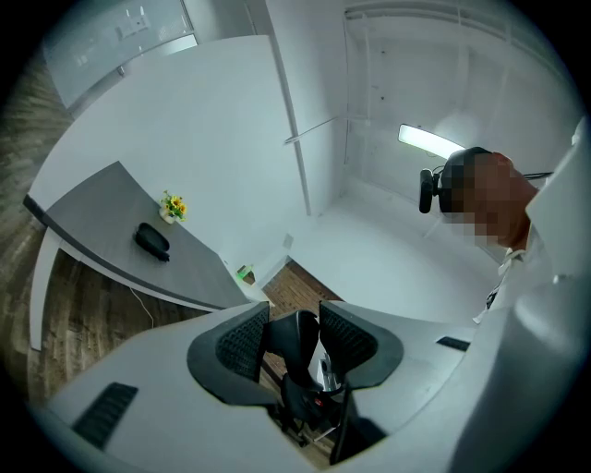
Give the depth of the surface at 295,262 relative to the camera. Give it in centimeters. Return JSON.
=> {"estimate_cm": 215}
Give me the depth of the surface at 295,170. Give it in centimeters. Return JSON.
=> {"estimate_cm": 150}
Is the surface at 361,184 or is the surface at 291,181 the farther one from the camera? Return JSON.
=> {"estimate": "surface at 361,184"}
distance camera the surface at 313,237
Give it in centimeters. Return JSON.
=> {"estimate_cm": 213}
Does the surface at 216,265 lie beyond 200 centimetres of the camera? Return JSON.
=> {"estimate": false}
